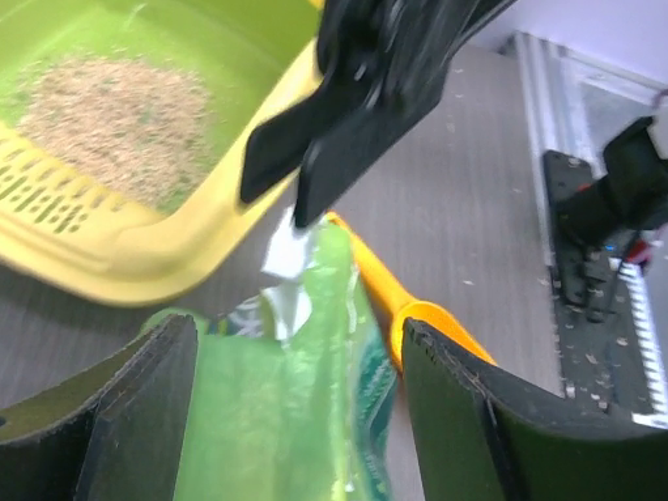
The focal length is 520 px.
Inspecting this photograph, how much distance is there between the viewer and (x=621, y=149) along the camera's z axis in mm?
497

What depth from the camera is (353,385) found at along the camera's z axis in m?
0.25

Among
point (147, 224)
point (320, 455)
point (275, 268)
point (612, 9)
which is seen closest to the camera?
point (320, 455)

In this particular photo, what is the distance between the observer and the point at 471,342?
0.42m

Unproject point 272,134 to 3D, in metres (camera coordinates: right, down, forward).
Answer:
(-0.014, -0.025, 0.113)

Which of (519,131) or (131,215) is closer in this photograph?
(131,215)

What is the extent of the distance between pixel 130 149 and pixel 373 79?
36.4 cm

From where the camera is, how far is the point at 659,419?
51.0 centimetres

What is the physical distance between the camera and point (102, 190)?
0.33m

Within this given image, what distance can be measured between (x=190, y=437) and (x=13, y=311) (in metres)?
0.25

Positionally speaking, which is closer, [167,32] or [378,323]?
[378,323]

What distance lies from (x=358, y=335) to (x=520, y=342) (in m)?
0.28

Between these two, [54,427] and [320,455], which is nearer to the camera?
[54,427]

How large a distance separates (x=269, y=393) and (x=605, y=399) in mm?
425

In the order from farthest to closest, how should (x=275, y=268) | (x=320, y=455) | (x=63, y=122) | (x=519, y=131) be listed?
(x=519, y=131)
(x=63, y=122)
(x=275, y=268)
(x=320, y=455)

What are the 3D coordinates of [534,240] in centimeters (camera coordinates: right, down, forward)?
(21.6, -1.1, 56.6)

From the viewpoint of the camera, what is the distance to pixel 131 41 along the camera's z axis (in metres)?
0.49

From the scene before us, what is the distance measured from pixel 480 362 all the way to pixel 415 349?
0.03 meters

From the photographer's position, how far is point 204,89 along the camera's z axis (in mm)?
497

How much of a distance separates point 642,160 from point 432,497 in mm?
462

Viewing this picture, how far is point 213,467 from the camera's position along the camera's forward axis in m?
0.18

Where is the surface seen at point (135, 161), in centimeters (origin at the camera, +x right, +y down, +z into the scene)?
(-17.1, -7.6, 43.4)

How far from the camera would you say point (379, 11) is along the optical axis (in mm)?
125
